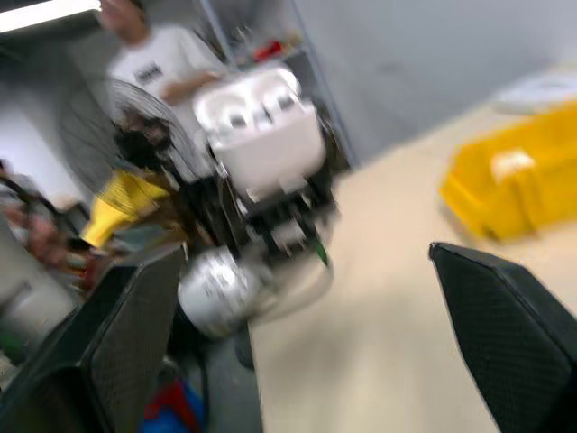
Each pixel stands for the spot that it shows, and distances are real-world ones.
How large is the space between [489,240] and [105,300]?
37.6cm

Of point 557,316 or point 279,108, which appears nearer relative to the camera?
point 557,316

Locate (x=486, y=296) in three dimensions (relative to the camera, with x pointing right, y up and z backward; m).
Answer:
(0.043, -0.017, -0.075)

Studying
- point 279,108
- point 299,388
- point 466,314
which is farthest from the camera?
point 299,388

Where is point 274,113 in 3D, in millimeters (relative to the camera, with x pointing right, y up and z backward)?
(-5, 46, -160)

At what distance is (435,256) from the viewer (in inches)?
3.99

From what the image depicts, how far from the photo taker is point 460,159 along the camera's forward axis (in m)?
0.417

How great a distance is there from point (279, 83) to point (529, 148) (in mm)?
400

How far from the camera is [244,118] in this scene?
0.523 ft

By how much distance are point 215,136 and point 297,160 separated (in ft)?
0.128

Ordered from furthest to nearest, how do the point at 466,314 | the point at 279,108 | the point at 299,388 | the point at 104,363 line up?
the point at 299,388
the point at 279,108
the point at 466,314
the point at 104,363

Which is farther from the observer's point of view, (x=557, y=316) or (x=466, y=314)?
(x=466, y=314)

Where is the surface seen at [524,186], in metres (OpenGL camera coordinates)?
(0.217, 0.028, -0.321)

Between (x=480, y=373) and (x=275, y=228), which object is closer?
(x=480, y=373)

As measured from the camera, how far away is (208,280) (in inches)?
13.56

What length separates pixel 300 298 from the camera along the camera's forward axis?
40.6 centimetres

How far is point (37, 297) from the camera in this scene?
0.918 ft

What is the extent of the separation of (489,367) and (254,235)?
0.137 metres

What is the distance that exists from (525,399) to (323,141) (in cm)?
12.7

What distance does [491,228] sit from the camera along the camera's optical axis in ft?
1.147

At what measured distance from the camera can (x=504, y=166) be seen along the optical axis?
1.325 feet

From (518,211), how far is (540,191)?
0.081ft

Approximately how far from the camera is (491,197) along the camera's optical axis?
1.095 ft
